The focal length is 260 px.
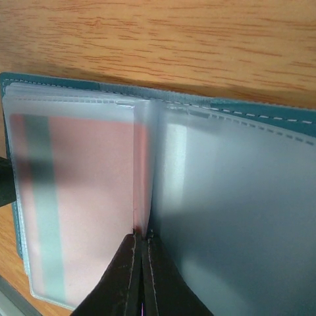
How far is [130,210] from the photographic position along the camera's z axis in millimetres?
89

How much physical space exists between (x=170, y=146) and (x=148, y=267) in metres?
0.04

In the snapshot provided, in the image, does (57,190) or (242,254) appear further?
(57,190)

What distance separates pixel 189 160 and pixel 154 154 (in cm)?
1.1

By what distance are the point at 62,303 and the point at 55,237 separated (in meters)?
0.04

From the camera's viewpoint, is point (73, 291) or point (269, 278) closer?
point (269, 278)

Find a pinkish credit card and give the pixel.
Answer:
[141, 178]

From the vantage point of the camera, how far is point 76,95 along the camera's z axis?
84 millimetres

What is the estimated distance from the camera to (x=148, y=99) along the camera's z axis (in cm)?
7.8

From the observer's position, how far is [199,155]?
7.6 centimetres

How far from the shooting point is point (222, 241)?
3.12 inches

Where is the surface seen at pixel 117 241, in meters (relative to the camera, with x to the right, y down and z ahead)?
(-0.015, 0.031, 0.094)

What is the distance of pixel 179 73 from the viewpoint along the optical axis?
0.08 m

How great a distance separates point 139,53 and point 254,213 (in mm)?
59

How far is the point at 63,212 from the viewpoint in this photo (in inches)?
3.95

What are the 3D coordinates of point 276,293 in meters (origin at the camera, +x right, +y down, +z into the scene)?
(0.034, 0.038, 0.075)

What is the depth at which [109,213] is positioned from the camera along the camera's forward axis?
0.09 m
